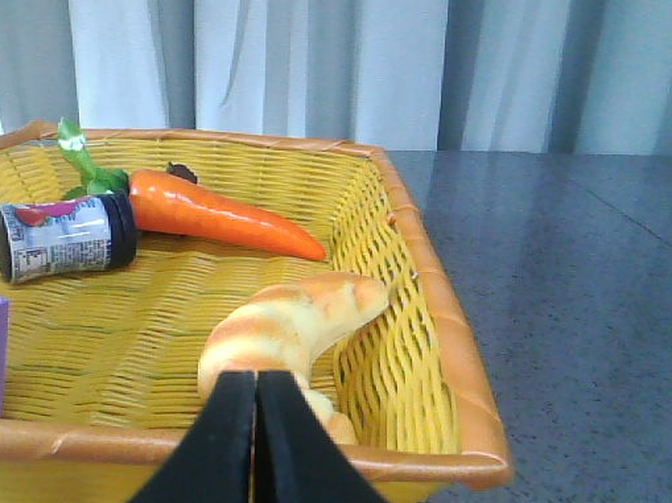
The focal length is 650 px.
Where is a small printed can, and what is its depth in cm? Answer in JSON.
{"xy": [83, 234], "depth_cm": 39.2}
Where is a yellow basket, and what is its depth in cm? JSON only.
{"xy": [102, 400], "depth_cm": 30.4}
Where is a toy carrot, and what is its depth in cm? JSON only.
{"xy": [169, 205], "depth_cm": 42.8}
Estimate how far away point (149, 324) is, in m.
0.370
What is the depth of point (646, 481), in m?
0.272
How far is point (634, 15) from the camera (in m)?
0.702
